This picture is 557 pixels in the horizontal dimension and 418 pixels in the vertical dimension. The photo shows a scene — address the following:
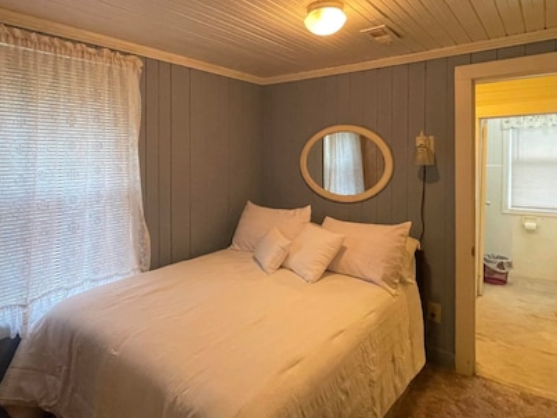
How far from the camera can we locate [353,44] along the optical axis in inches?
97.2

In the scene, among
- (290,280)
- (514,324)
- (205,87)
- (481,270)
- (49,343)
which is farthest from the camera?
(481,270)

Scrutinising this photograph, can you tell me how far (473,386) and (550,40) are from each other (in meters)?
2.27

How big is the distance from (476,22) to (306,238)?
1675 mm

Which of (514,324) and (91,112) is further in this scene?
(514,324)

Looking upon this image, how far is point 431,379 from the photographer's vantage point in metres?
2.79

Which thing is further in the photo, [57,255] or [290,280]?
[290,280]

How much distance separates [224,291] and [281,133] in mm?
1805

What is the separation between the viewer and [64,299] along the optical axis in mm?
1998

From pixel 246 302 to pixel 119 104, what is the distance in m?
1.48

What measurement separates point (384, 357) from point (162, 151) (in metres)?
1.92

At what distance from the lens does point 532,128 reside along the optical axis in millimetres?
5104

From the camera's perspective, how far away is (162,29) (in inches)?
77.5

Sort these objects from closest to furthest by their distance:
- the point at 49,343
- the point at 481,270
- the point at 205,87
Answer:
1. the point at 49,343
2. the point at 205,87
3. the point at 481,270

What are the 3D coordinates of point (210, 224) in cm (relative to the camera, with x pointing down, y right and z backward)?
(12, -61, -307)

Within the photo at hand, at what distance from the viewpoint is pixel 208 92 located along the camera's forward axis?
2888 mm

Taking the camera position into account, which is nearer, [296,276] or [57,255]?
[57,255]

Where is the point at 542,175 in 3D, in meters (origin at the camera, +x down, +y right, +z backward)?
(-0.49, 3.30, -5.09)

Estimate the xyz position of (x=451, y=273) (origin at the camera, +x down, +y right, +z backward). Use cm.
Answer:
(43, 119, -284)

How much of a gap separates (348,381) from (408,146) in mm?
1836

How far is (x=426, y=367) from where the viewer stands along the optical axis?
116 inches

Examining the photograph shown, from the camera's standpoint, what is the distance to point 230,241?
10.8 ft

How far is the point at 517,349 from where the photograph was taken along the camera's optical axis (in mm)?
3296
